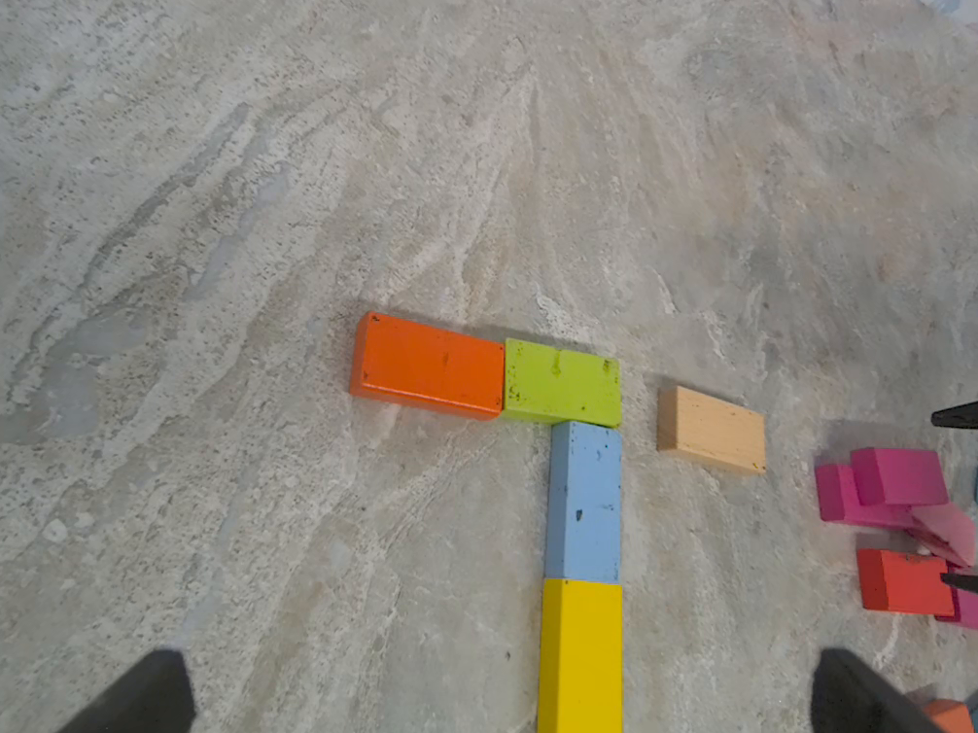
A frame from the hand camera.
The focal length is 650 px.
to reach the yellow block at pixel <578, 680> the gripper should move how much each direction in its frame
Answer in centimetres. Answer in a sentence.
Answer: For the tool tip to get to the yellow block at pixel <578, 680>, move it 2.9 centimeters right, 14.3 centimeters down and 9.9 centimeters forward.
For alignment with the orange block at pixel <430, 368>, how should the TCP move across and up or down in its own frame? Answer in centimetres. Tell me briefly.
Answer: Move 2.9 centimeters left and 4.9 centimeters down.
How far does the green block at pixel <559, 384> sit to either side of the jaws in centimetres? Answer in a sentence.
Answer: The lateral move that lines the hand up with the green block at pixel <559, 384> is 2.4 centimeters right.
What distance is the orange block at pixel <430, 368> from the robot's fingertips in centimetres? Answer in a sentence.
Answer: From the end effector fingertips to the orange block at pixel <430, 368> it is 16.6 centimeters.
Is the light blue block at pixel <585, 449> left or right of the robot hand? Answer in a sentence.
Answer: To bring the tool in line with the light blue block at pixel <585, 449>, nudge it right.
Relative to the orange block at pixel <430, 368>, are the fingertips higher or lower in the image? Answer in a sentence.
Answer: In the image, the fingertips appear lower than the orange block at pixel <430, 368>.
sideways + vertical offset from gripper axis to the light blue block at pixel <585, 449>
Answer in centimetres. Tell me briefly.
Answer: Go 3.5 centimeters right and 9.1 centimeters down.
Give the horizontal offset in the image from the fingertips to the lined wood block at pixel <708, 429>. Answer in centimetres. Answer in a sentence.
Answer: The lateral move that lines the hand up with the lined wood block at pixel <708, 429> is 10.0 centimeters right.
